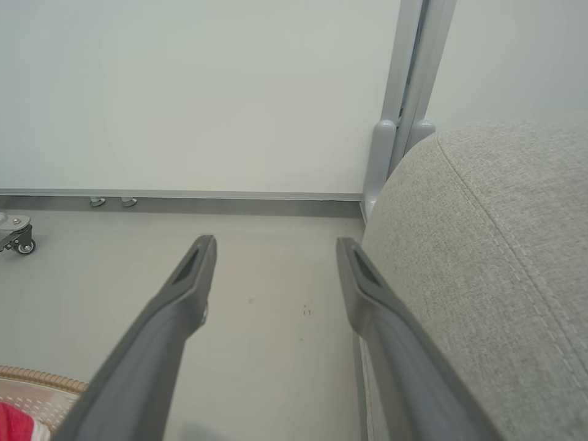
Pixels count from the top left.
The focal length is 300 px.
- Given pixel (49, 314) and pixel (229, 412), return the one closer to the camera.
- Pixel (229, 412)
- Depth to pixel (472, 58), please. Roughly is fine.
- 19 in
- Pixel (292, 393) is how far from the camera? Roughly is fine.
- 16 in
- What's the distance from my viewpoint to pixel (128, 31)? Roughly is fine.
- 17 in
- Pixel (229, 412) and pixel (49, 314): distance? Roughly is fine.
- 14 in
